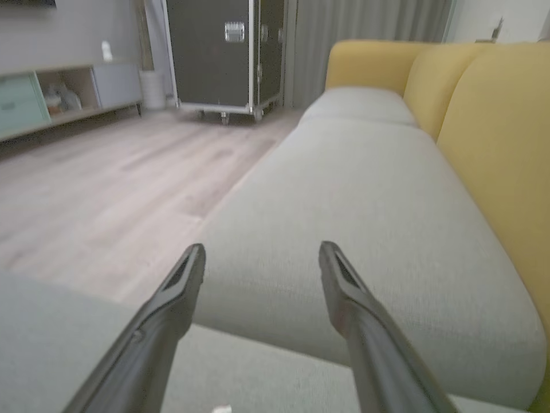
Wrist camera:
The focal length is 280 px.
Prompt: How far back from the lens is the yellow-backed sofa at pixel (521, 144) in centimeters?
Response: 60 centimetres

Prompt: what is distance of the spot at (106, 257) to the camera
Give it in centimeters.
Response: 93 centimetres

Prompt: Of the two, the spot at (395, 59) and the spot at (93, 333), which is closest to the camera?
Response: The spot at (93, 333)

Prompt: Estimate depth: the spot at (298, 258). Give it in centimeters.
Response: 44 centimetres

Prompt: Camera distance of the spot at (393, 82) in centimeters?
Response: 223 centimetres

